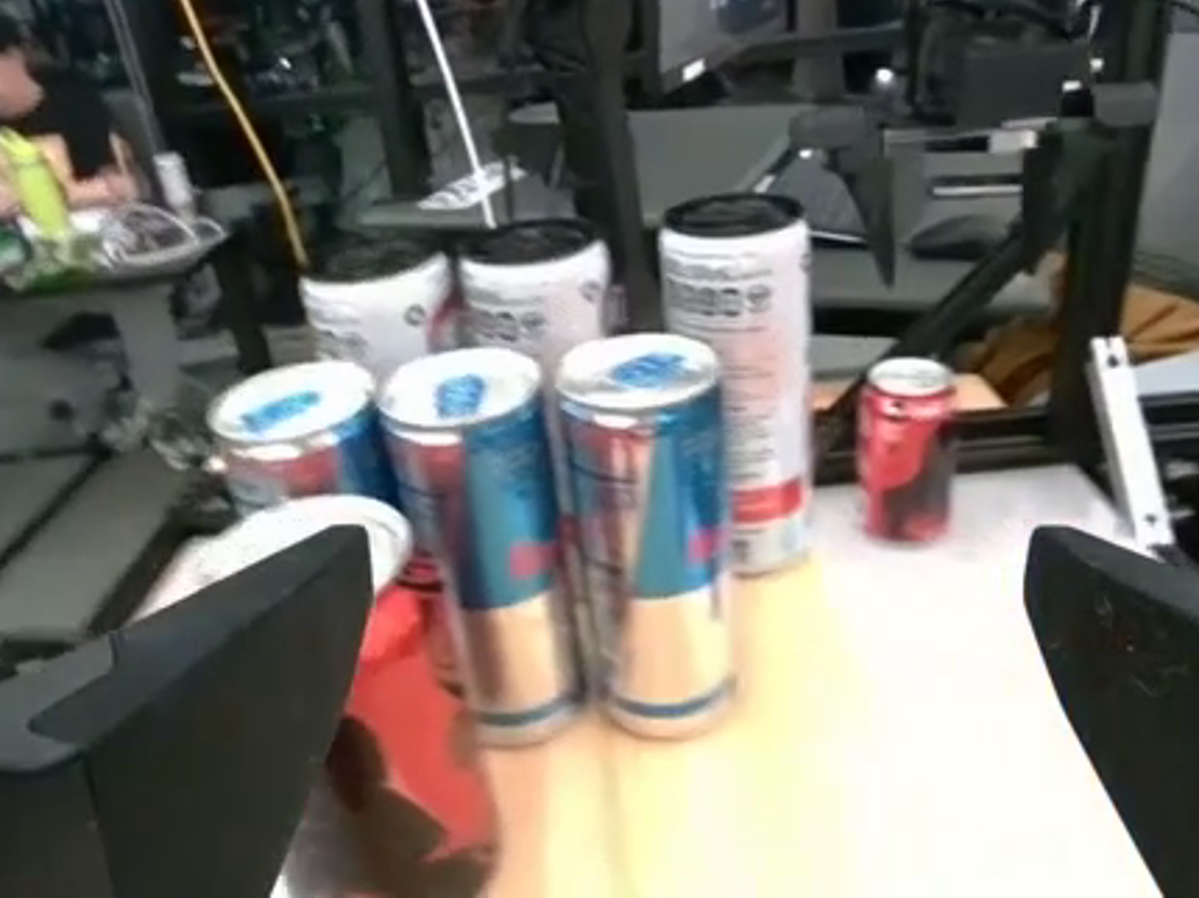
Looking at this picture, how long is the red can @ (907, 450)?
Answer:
around 12.6 cm
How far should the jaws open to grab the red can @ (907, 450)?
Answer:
around 6.4 cm
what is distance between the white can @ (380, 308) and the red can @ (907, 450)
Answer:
around 39.8 cm
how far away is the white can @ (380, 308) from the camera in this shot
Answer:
around 32.9 cm
